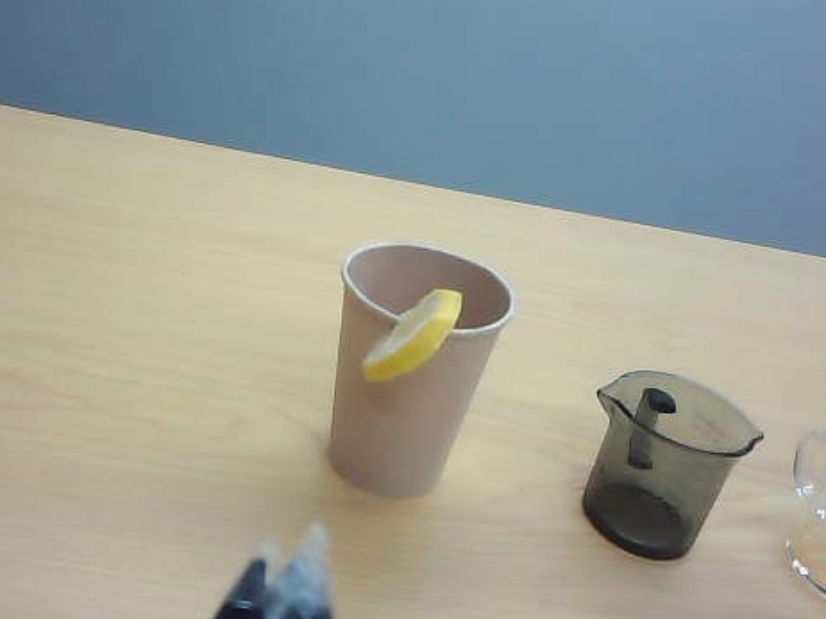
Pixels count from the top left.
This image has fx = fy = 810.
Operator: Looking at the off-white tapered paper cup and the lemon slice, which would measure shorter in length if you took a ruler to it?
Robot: the lemon slice
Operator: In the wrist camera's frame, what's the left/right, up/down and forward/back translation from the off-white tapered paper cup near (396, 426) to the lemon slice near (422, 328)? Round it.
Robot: 1 centimetre right; 4 centimetres up; 5 centimetres back
